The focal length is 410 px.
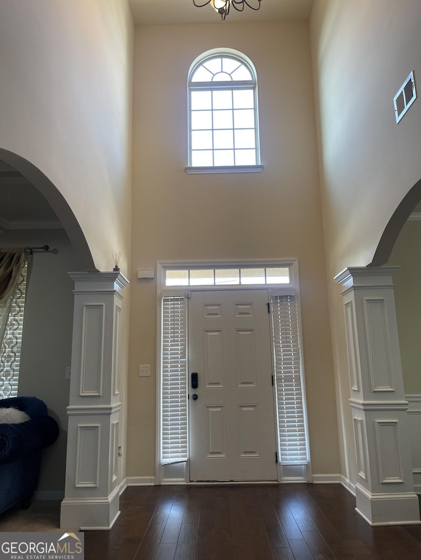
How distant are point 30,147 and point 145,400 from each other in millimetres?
3041

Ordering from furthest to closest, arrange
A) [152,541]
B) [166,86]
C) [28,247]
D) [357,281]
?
[166,86], [28,247], [357,281], [152,541]

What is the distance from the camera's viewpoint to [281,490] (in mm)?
4066

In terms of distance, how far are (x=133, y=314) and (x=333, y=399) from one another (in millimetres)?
2436

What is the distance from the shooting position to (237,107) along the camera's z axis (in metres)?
5.43

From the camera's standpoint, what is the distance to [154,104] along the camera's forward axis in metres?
5.27

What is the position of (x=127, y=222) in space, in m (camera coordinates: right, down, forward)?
(-0.97, -0.66, 4.75)

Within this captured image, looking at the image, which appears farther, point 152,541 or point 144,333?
point 144,333

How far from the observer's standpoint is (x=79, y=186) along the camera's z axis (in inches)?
126

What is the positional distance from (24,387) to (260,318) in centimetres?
260

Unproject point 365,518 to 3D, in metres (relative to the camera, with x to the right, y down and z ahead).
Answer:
(1.24, 1.92, 3.27)

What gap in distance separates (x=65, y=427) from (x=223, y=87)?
459 centimetres

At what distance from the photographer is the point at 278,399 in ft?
14.7

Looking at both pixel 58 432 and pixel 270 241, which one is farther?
pixel 270 241

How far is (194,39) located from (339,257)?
354cm

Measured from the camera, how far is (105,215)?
12.6ft

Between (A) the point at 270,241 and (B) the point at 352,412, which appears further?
(A) the point at 270,241

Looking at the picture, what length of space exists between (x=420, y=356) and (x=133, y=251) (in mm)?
3325

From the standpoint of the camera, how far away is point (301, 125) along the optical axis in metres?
5.18

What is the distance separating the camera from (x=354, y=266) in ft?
12.5

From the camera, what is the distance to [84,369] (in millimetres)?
3430

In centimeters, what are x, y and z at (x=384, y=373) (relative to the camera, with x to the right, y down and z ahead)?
(146, 79, 343)

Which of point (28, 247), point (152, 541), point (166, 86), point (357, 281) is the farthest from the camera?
point (166, 86)
